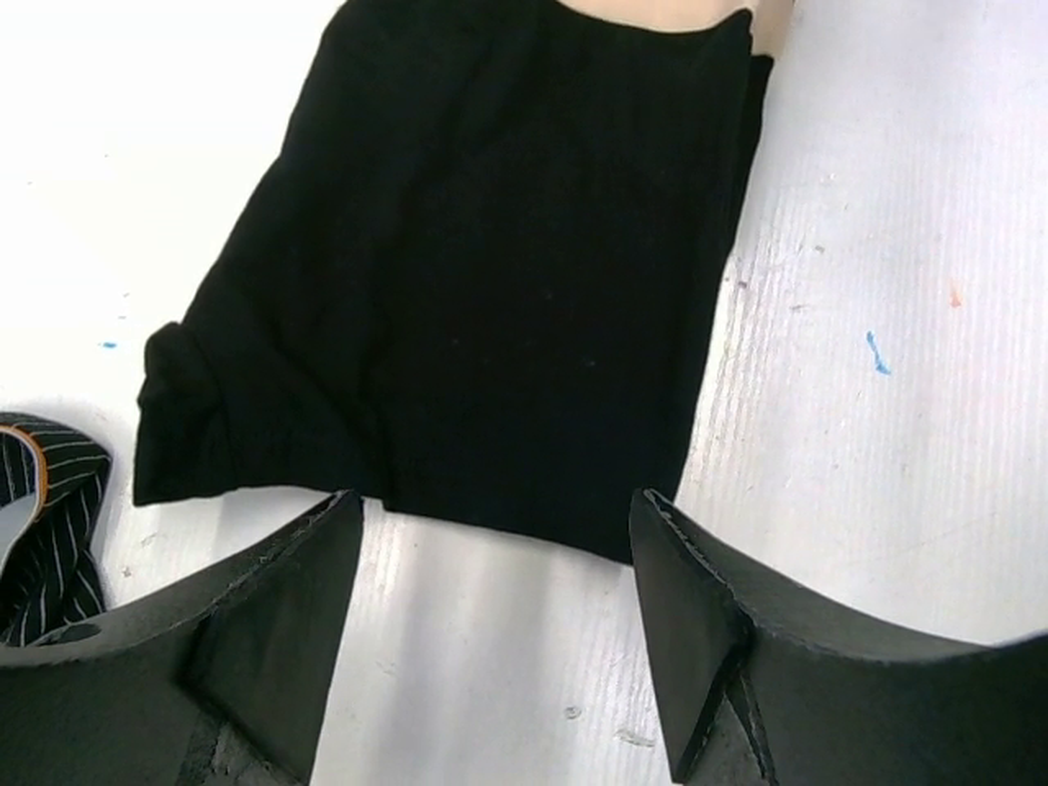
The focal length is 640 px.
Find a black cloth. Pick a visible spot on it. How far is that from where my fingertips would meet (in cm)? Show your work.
Where the fingertips would meet: pixel (499, 504), depth ≈ 14.8 cm
Black cloth: pixel (449, 320), depth ≈ 21.8 cm
Ahead = object depth − fingertip depth = 21.8 − 14.8 = 7.0 cm
Right of the fingertips ≈ -2.1 cm
Down from the fingertips ≈ -5.1 cm
Straight-line distance = √(ahead² + right² + down²) = √(7.0² + (-2.1)² + (-5.1)²) = 8.9 cm
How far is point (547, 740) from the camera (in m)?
0.204
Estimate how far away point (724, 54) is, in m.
0.229
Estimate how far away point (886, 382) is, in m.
0.224
